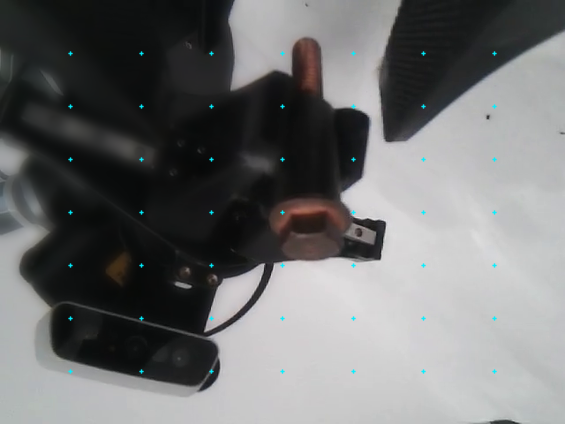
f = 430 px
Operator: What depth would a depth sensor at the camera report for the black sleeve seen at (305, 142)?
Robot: Roughly 11.8cm
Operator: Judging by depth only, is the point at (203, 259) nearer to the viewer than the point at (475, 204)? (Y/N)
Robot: Y
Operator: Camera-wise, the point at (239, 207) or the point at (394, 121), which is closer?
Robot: The point at (394, 121)
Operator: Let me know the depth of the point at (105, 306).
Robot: Roughly 21.0cm
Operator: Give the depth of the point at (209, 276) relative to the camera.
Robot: Roughly 19.3cm
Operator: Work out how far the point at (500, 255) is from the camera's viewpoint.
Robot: Roughly 41.5cm
